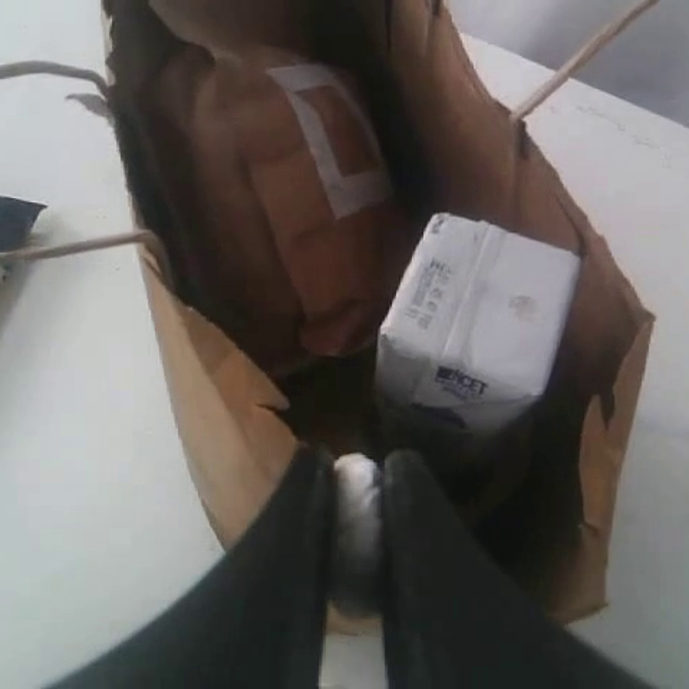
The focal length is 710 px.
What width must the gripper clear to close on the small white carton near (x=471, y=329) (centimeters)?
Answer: 4.3 centimeters or so.
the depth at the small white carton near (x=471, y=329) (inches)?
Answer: 7.2 inches from the camera.
